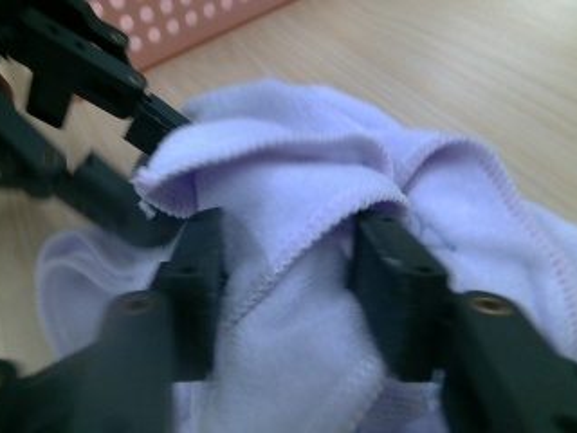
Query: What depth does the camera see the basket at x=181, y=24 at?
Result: approximately 11.0 inches
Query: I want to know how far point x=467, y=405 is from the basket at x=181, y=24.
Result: approximately 11.6 inches
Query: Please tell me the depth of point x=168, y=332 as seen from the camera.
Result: approximately 2.4 inches
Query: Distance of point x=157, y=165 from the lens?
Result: approximately 4.1 inches
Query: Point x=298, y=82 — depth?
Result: approximately 10.2 inches
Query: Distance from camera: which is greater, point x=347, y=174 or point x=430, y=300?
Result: point x=347, y=174
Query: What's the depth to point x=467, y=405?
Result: approximately 2.6 inches
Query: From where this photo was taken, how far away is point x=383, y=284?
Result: approximately 3.2 inches
